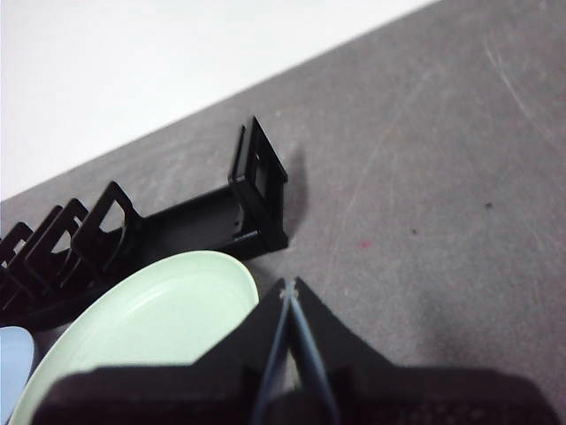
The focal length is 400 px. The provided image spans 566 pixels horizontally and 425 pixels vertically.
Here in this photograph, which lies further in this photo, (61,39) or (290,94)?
(61,39)

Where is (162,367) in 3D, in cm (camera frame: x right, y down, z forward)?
(-1.8, 2.2, 5.8)

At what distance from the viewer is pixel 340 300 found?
273mm

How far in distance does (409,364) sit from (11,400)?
34.0 cm

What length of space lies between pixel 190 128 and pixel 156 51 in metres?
0.159

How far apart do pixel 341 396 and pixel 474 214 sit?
247 millimetres

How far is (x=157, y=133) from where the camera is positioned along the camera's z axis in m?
0.782

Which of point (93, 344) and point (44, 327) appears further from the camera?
point (44, 327)

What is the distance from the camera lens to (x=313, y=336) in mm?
90

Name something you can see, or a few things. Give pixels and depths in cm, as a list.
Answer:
- green plate (150, 332): 33.5 cm

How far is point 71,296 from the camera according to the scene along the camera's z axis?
0.388 meters

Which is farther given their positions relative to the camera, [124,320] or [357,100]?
[357,100]

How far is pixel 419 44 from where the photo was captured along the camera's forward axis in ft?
1.820

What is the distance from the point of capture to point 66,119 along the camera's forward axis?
79.9 centimetres

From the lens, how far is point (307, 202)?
381 millimetres

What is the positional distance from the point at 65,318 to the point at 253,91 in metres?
0.484

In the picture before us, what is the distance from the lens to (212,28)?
0.712 metres

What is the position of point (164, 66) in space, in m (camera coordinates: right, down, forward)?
(-0.235, -0.269, 0.747)
